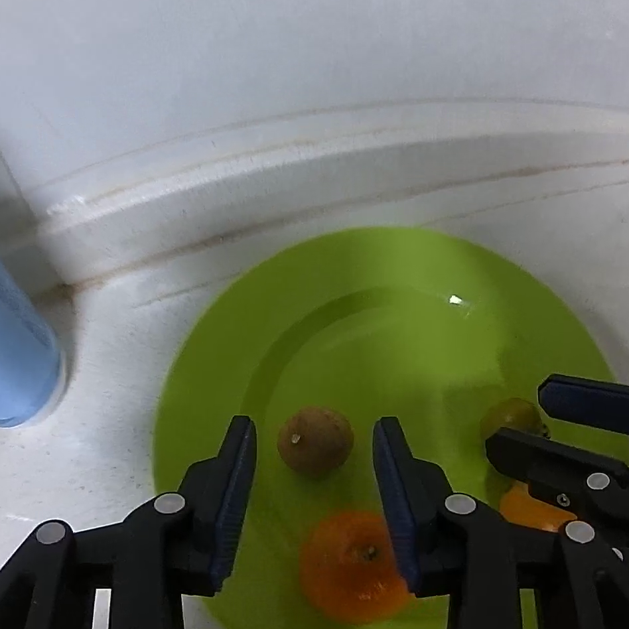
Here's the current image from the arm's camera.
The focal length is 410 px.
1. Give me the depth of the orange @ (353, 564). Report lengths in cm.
11.1 centimetres
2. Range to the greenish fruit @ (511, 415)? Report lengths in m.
0.153 metres
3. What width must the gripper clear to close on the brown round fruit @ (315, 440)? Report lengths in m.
0.028 metres
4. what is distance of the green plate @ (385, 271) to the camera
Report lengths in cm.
20.3 centimetres
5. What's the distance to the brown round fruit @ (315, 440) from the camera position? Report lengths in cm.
14.5 centimetres
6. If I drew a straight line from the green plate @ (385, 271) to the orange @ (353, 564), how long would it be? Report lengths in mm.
140 millimetres
